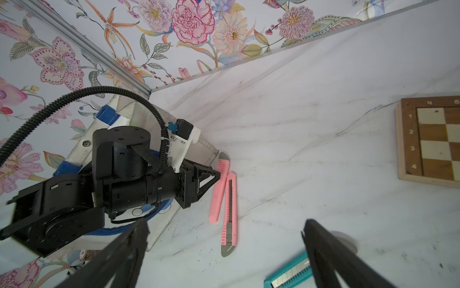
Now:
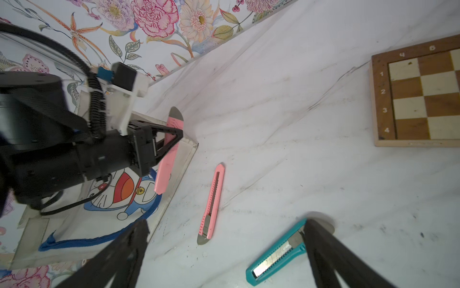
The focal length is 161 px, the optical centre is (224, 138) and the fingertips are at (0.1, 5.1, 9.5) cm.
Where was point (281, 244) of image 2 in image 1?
[302, 259]
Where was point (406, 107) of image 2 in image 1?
[432, 148]
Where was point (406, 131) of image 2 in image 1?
[432, 169]
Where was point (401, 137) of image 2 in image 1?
[427, 174]
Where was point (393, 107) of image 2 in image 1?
[420, 147]
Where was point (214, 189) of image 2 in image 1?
[234, 197]
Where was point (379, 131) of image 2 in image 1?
[407, 166]
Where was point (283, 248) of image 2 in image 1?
[304, 263]
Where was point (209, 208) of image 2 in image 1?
[228, 216]
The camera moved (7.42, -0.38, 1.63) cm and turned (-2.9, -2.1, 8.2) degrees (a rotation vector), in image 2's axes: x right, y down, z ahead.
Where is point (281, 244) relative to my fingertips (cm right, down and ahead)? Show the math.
Match in image 1: (302, 259)
Lens distortion: small
Without the rotation = (302, 259) rotated by (2.9, 2.1, -8.2) degrees = (322, 237)
Parallax in x = 322 - 281 = 41 px
Pixels from centre = 322 - 224 = 98 px
Depth = (focal length * move right - pixels from centre * move ahead) / parallax = (161 * 7.42 - 98 * 1.63) / 41 = (1194.62 - 159.74) / 41 = 1034.88 / 41 = 25.2 cm
Right of the camera ≈ 8.9 cm
Down from the camera ≈ 15.7 cm
From the fingertips = (right, down, depth) - fingertips = (8.9, 15.7, 25.2) - (0.1, 5.1, 9.5) = (8.8, 10.6, 15.7) cm
Would closing now pinch that exact spot? no
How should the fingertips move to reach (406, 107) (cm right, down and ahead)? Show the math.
Match in image 1: (432, 148)
Lens distortion: small
Without the rotation = (432, 148) rotated by (2.9, 2.1, -8.2) degrees = (448, 108)
Parallax in x = 448 - 406 = 42 px
Pixels from centre = 448 - 224 = 224 px
Depth = (focal length * move right - pixels from centre * move ahead) / parallax = (161 * 7.42 - 224 * 1.63) / 42 = (1194.62 - 365.12) / 42 = 829.5 / 42 = 19.8 cm
Right of the camera ≈ 22.5 cm
Down from the camera ≈ -3.5 cm
From the fingertips = (right, down, depth) - fingertips = (22.5, -3.5, 19.8) - (0.1, 5.1, 9.5) = (22.4, -8.6, 10.3) cm
Would closing now pinch that exact spot? no
